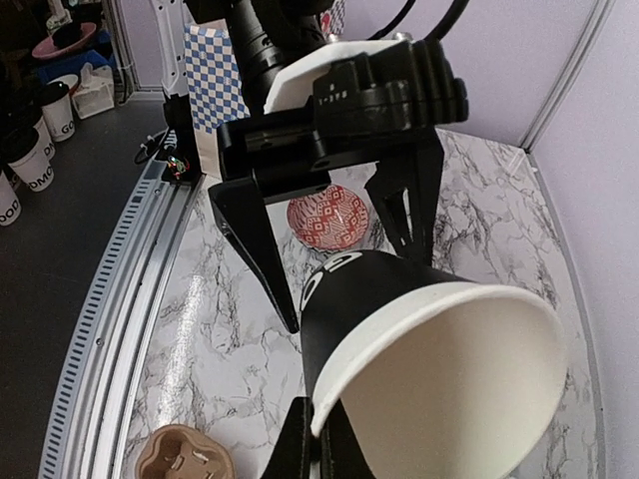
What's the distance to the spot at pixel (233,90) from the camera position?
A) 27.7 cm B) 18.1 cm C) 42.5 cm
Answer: C)
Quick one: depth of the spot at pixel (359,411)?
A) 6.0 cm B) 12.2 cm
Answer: B)
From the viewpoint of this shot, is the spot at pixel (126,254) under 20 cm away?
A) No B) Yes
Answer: A)
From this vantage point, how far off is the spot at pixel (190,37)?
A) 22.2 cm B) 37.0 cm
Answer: B)
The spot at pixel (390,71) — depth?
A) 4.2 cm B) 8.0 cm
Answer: B)
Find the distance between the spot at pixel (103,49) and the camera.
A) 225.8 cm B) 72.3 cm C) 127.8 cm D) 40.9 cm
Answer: B)
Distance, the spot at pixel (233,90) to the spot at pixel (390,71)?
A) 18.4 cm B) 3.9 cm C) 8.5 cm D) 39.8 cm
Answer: D)
